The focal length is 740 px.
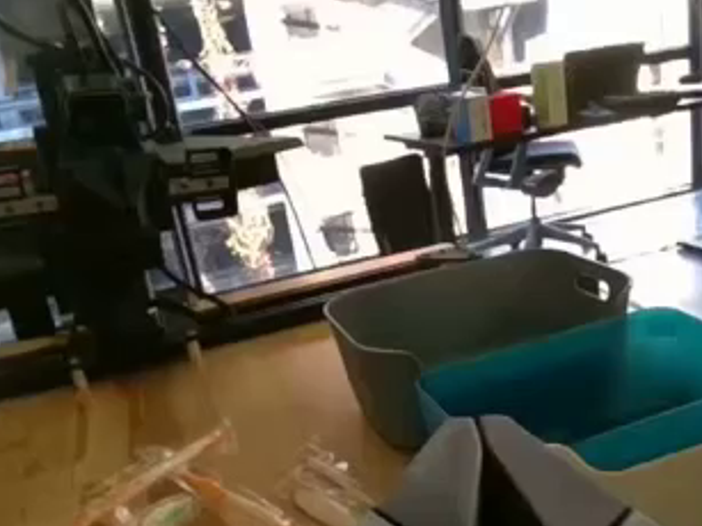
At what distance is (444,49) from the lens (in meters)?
3.710

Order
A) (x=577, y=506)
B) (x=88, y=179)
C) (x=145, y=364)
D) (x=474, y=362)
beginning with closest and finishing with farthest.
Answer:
(x=577, y=506)
(x=474, y=362)
(x=88, y=179)
(x=145, y=364)

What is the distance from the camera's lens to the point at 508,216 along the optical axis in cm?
365.7

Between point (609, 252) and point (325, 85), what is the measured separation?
1.578m

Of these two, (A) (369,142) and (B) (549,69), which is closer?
(B) (549,69)

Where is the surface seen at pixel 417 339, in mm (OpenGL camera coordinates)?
(55, -62, -593)

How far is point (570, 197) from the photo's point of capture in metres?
3.773

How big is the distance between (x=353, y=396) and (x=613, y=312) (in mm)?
209

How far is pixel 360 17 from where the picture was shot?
11.885ft

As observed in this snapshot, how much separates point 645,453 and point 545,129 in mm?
2239

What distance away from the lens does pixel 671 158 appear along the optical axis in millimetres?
3840

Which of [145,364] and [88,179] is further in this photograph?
[145,364]

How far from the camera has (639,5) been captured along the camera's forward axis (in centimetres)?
384.7

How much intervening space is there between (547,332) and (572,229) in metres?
3.109

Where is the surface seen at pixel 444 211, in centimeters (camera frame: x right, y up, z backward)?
(35.9, 18.9, -278.8)

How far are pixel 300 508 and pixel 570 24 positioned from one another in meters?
3.792

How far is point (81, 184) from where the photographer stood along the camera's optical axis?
552mm

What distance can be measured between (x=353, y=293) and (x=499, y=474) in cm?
49.0

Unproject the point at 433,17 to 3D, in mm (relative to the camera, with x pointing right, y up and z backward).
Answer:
(411, 1189, -3673)

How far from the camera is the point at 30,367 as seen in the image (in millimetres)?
713

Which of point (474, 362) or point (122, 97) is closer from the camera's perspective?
point (474, 362)

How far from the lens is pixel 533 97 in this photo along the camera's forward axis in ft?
8.121

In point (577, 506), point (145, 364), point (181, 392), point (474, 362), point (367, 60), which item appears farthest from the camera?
point (367, 60)
